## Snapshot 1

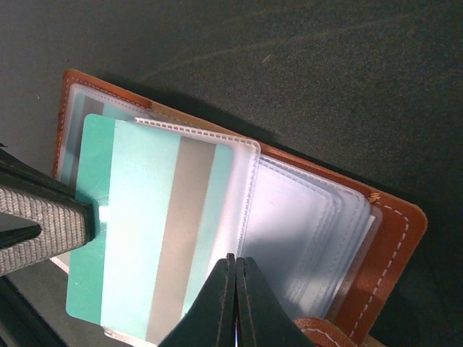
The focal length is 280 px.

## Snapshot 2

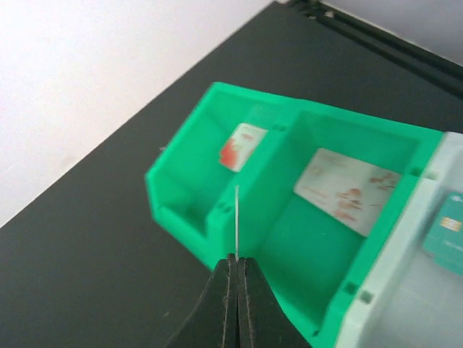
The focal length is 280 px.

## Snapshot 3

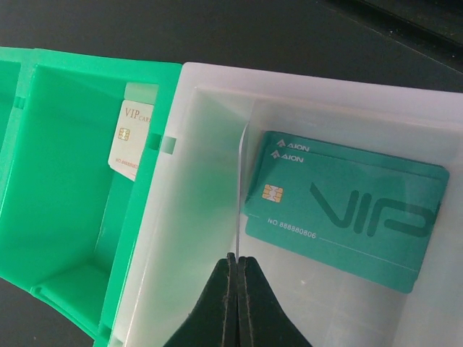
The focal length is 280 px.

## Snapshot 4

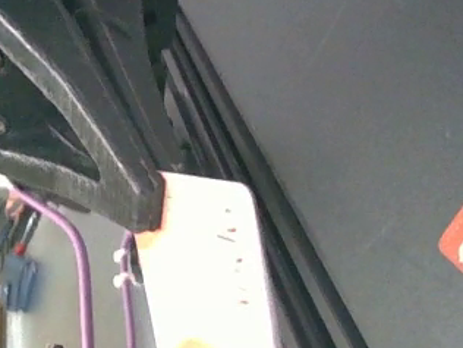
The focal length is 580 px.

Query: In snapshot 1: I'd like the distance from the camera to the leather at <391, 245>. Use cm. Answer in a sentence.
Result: From where the picture was taken, the leather at <391, 245> is about 7.6 cm away.
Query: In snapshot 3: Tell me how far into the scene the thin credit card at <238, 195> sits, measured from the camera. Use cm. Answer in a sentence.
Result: From where the picture was taken, the thin credit card at <238, 195> is about 15.6 cm away.
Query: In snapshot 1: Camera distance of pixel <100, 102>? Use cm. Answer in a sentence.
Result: The distance from the camera to pixel <100, 102> comes out to 12.1 cm.
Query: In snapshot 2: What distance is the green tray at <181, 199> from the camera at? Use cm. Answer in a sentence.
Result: The estimated depth of the green tray at <181, 199> from the camera is 35.7 cm.
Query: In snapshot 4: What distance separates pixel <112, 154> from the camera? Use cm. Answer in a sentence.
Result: Pixel <112, 154> has a depth from the camera of 12.1 cm.
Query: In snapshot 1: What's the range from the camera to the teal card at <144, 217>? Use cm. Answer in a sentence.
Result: The distance between the lens and the teal card at <144, 217> is 10.3 cm.
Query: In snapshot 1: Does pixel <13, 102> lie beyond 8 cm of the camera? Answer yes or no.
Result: yes
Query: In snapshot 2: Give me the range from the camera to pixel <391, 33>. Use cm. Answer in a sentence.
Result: The estimated depth of pixel <391, 33> from the camera is 38.9 cm.
